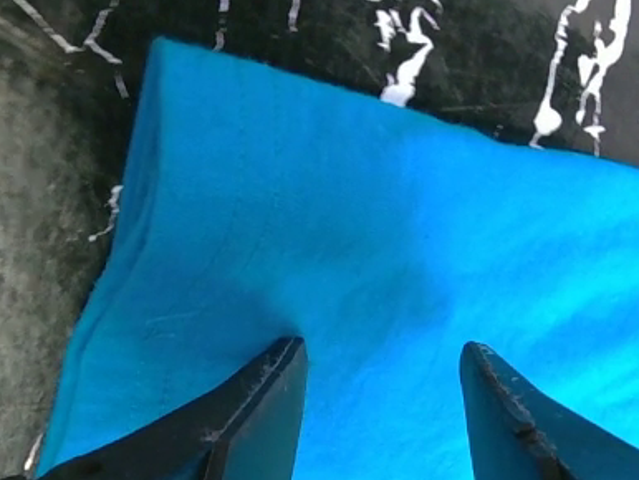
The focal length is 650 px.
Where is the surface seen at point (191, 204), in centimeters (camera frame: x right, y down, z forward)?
(-2.5, -0.7, 13.0)

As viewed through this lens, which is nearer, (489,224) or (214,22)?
(214,22)

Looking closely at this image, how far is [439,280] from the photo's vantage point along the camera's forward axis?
155mm

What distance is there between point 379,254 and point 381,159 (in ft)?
0.07

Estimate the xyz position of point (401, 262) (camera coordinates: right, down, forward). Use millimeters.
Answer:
(19, 5, 149)

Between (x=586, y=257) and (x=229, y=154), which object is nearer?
(x=229, y=154)

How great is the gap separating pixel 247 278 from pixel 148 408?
0.04 meters

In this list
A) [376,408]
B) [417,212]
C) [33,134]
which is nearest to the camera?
[33,134]

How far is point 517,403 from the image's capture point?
0.10 meters

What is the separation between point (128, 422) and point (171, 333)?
0.077 feet

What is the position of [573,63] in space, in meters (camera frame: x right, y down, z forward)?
(0.060, -0.042, 0.150)

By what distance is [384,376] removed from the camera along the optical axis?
0.16 metres

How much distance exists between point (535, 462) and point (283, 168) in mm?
77

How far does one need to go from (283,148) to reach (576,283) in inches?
3.60

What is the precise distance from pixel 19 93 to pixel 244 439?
0.07 metres

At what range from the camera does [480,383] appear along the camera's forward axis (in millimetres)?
123

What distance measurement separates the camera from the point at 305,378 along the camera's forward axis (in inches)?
6.02

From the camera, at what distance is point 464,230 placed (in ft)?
0.50

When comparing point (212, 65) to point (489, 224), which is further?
point (489, 224)

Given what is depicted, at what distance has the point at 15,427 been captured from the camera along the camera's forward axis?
140 mm

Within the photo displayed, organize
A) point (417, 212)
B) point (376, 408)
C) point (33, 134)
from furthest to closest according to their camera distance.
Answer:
1. point (376, 408)
2. point (417, 212)
3. point (33, 134)

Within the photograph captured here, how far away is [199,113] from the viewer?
0.12 m

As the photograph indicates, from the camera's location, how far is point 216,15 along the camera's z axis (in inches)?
4.92
